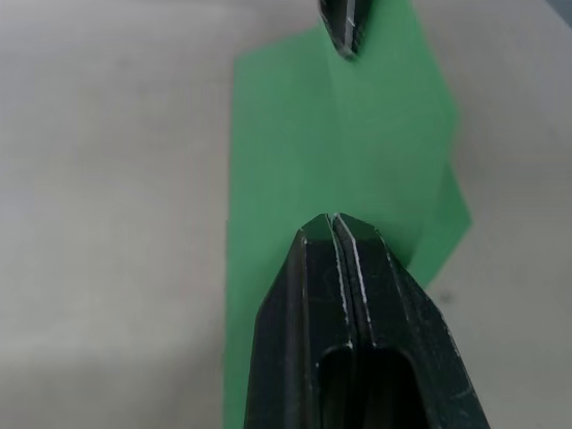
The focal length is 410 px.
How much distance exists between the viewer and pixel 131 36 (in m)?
0.165

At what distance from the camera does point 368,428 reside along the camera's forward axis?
0.203 ft

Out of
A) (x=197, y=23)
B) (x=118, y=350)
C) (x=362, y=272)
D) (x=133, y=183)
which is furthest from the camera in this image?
(x=197, y=23)

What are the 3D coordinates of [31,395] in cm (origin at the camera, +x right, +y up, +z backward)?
(-5.5, -3.9, -9.1)

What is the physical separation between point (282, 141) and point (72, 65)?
0.288 feet

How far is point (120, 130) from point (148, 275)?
0.183 ft

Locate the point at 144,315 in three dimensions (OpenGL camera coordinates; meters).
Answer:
(-0.035, -0.025, -0.102)

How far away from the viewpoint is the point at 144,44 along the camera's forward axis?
16.4cm

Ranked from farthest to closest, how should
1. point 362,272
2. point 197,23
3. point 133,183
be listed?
point 197,23 → point 133,183 → point 362,272

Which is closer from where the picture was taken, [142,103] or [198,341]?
[198,341]

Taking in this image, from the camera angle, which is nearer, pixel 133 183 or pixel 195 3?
pixel 133 183

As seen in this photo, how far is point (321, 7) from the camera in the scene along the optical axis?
0.367ft

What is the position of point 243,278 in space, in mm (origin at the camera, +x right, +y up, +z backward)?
(-11, -16, -106)

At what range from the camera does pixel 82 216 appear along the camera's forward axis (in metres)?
0.116

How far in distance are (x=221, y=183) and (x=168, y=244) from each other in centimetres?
2.5

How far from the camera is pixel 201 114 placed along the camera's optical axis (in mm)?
143

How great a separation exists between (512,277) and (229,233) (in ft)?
0.260

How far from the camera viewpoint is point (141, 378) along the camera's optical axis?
0.094 metres

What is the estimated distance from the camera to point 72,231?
114 millimetres

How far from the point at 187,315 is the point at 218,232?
0.024 m

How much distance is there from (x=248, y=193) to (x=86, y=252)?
46 mm

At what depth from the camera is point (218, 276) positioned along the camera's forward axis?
107mm

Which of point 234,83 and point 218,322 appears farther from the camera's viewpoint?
point 234,83
